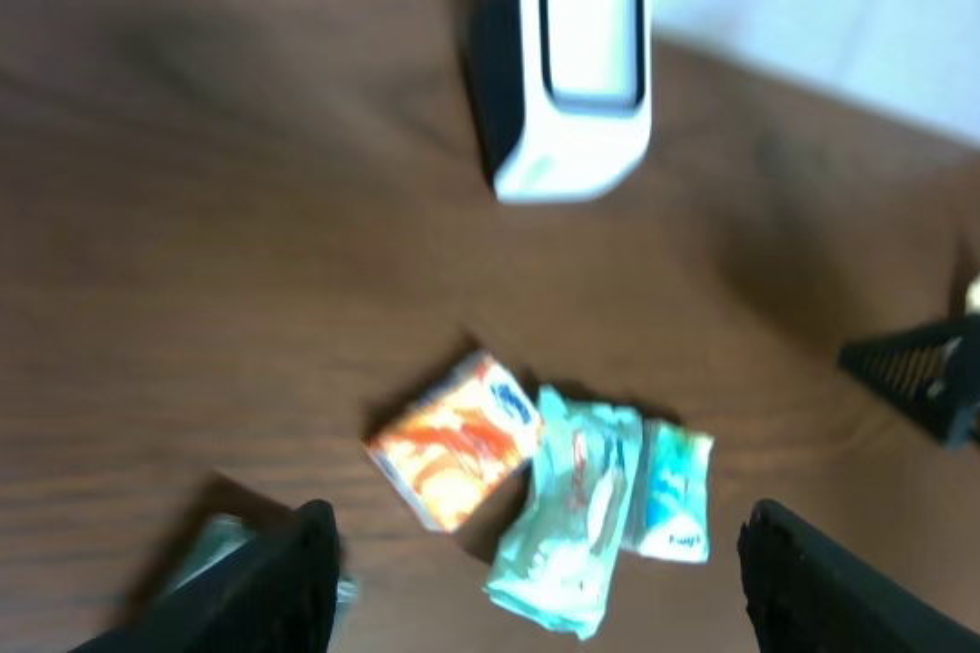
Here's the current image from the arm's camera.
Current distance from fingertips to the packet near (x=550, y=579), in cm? 20.4
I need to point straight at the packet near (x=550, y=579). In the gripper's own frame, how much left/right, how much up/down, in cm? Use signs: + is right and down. (0.8, 15.9)
